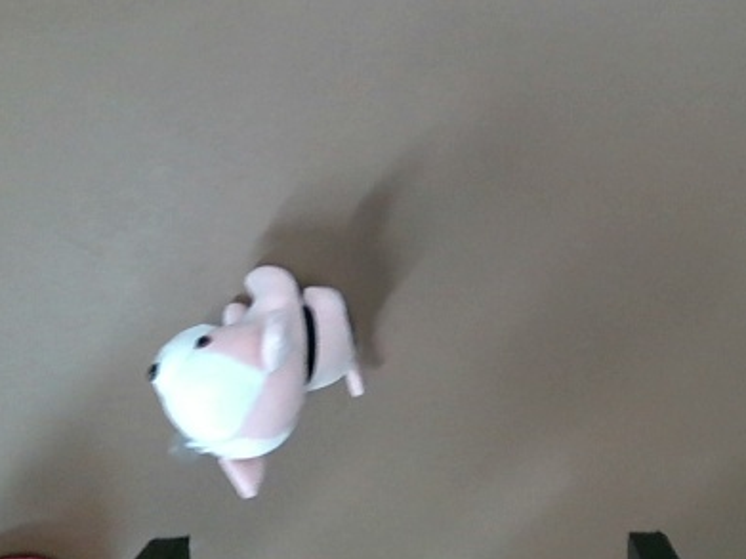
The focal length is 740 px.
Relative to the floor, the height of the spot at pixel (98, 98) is 0.0cm.
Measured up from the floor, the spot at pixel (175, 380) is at 14.7cm.
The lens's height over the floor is 58.4cm.
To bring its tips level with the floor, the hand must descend 46.8cm.
